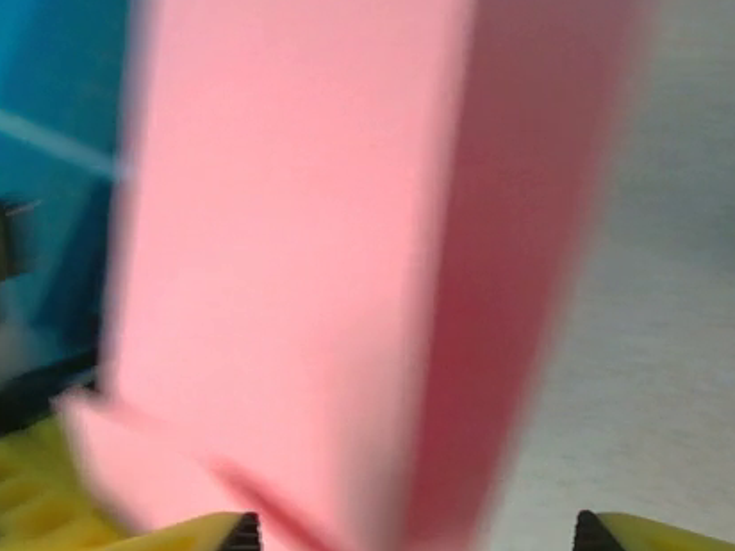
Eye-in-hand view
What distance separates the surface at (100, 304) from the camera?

About 78.0 cm.

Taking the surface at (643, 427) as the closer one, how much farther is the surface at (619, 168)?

About 10.0 cm.

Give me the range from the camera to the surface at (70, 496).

About 16.9 cm.

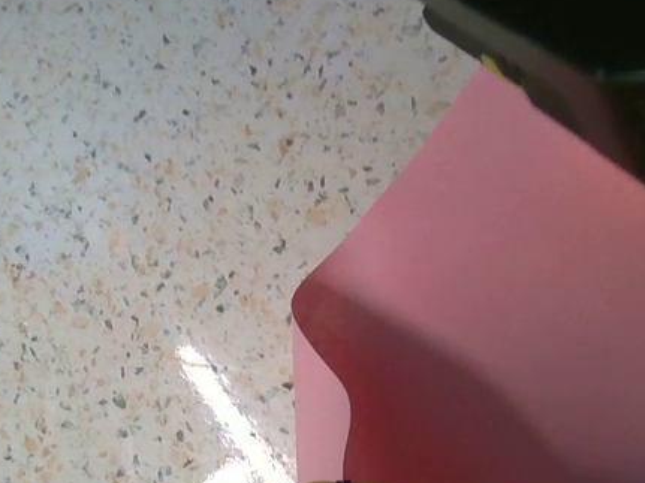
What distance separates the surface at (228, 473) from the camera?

About 13.3 cm.

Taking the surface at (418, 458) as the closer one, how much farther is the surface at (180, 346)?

About 2.7 cm.

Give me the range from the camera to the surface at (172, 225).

About 15.4 cm.

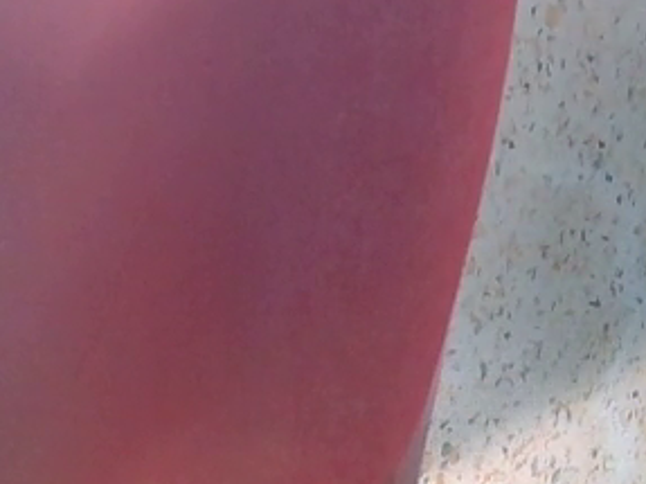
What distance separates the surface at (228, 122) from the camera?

About 10.9 cm.

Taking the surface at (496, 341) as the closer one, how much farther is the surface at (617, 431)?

About 4.6 cm.

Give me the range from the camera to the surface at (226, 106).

About 10.9 cm.

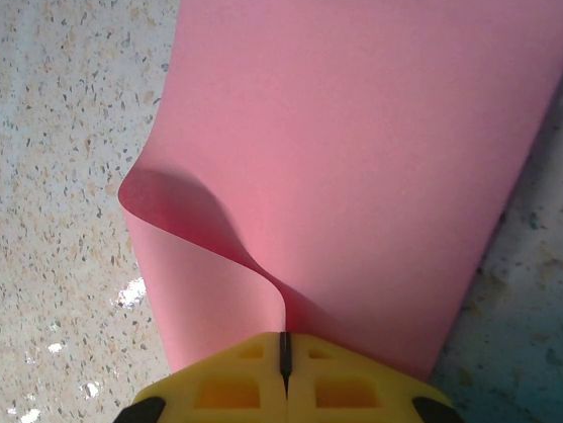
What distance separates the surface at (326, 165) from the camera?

About 8.4 cm.

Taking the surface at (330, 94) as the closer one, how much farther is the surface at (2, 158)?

About 10.1 cm.

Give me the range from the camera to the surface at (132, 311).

About 13.3 cm.

